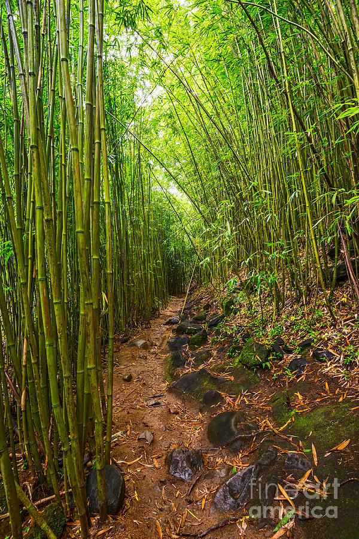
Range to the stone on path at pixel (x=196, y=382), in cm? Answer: 328.4 centimetres.
